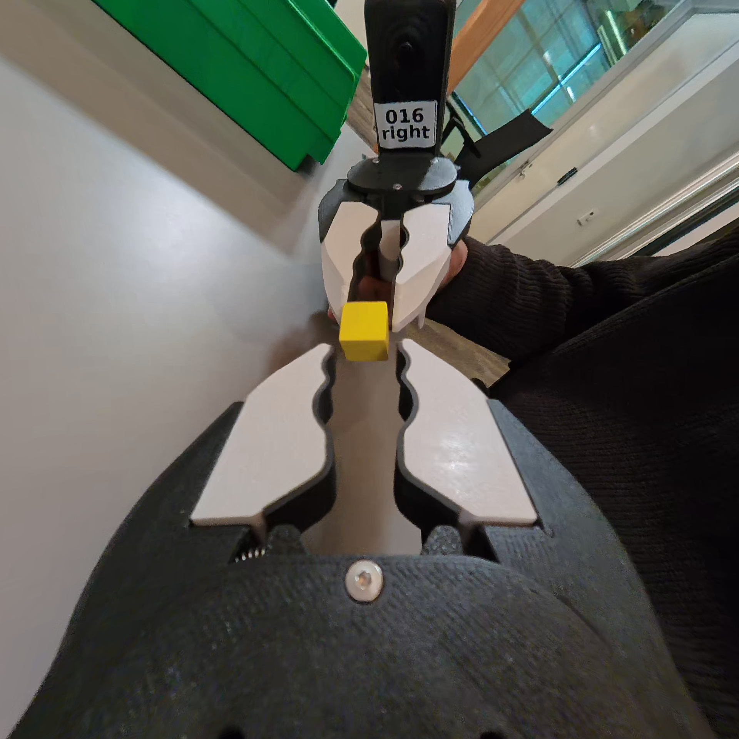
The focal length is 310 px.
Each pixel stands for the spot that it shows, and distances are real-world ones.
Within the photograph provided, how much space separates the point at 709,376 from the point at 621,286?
0.443ft

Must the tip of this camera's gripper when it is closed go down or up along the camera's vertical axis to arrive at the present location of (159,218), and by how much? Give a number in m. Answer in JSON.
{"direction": "up", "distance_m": 0.081}

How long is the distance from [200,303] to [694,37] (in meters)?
4.238

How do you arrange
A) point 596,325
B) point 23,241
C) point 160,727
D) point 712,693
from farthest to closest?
point 596,325
point 712,693
point 23,241
point 160,727

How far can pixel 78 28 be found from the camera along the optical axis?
8.61 inches

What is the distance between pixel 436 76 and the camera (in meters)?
0.174

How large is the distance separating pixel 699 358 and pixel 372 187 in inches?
10.54

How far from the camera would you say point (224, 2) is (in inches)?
9.26

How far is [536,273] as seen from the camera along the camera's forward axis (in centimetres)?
33.9

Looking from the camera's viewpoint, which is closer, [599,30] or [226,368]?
[226,368]

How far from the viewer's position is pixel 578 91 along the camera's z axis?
157.53 inches

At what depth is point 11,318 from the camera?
11.8 centimetres

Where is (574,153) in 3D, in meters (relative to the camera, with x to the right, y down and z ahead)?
(1.887, -1.990, 2.859)

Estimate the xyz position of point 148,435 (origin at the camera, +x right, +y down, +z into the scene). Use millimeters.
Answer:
(-92, 28, 129)

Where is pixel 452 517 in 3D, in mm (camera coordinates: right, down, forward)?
(17, 30, 64)

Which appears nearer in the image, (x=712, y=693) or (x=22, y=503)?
(x=22, y=503)

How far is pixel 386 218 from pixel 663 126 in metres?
3.251

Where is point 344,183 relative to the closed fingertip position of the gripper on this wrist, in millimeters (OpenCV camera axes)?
(-16, -118, 69)

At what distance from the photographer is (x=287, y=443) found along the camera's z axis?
7.9cm

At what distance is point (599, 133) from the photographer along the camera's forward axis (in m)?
2.730

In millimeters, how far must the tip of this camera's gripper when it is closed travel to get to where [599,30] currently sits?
6201

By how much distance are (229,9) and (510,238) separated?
305.7 centimetres

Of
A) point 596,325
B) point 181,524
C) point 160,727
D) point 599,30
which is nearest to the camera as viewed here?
point 160,727

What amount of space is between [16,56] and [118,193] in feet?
0.316

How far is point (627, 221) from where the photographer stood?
8.493 ft

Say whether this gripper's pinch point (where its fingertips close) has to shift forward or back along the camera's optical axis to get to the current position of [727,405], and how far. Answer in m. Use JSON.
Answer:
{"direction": "forward", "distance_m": 0.063}
